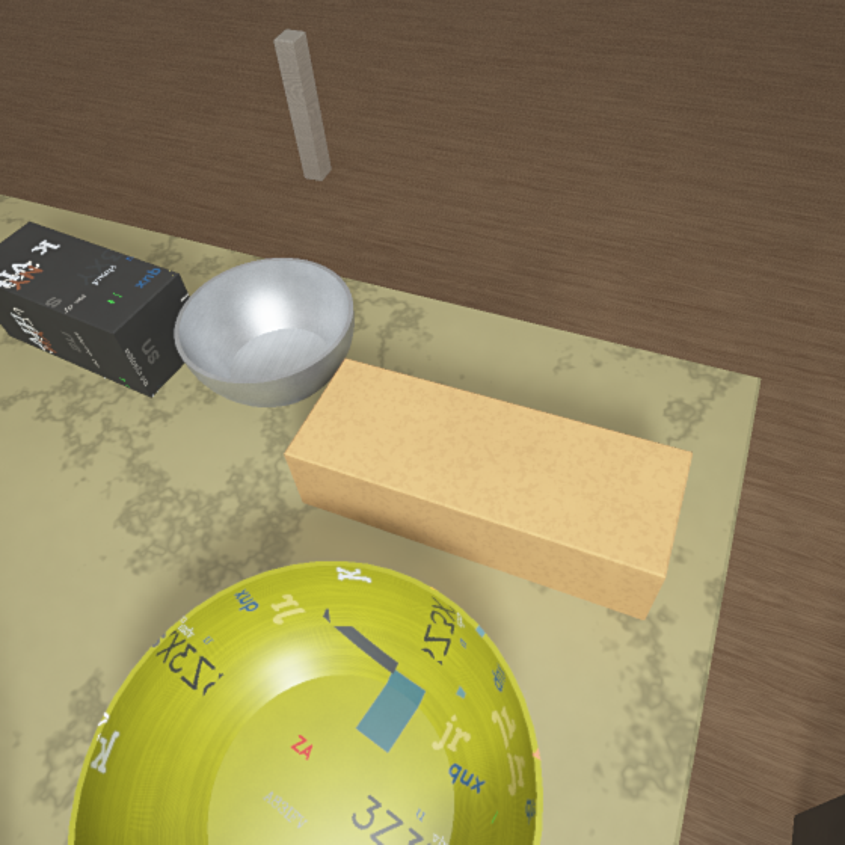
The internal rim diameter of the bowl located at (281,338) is 0.089 m.
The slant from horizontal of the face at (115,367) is 90°.
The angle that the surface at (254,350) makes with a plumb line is 90°.
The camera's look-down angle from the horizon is 52°.
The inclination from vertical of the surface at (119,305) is 90°.
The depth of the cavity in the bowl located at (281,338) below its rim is 0.038 m.
